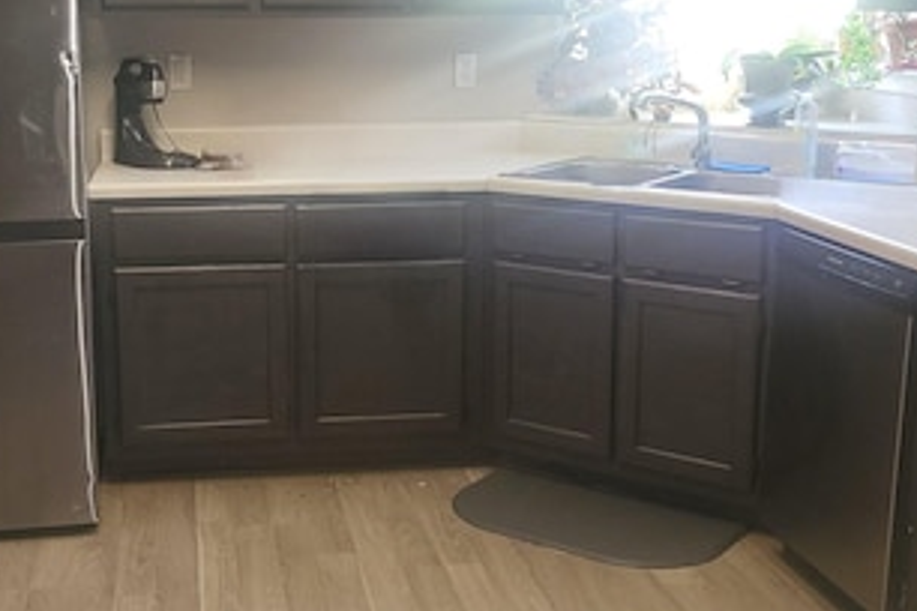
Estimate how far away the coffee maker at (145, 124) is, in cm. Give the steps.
Edges: (153, 59), (153, 169)
Real size ≈ 33.7 cm
Size in pixels = 169 - 59 = 110 px
Focal length ≈ 1220 px
Distance from the camera = focal length × real size / size in pixels = 1220 × 33.7 / 110 = 373.8 cm
